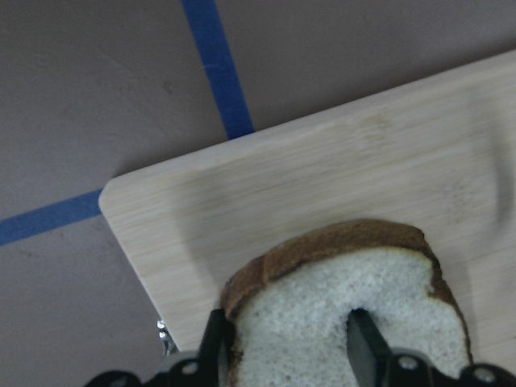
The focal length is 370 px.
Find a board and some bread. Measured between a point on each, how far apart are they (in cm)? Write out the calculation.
Board: pixel (418, 153), depth ≈ 13.0 cm
Bread: pixel (287, 302), depth ≈ 13.0 cm
Gap in the image plane ≈ 6.9 cm
Depth gap = 13.0 − 13.0 = 0.0 cm
Distance = √(gap in the image plane² + depth gap²) = √(6.9² + 0.0²) = 6.9 cm
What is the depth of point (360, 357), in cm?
13.2
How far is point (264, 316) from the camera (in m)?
0.131
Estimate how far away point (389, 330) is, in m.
0.138
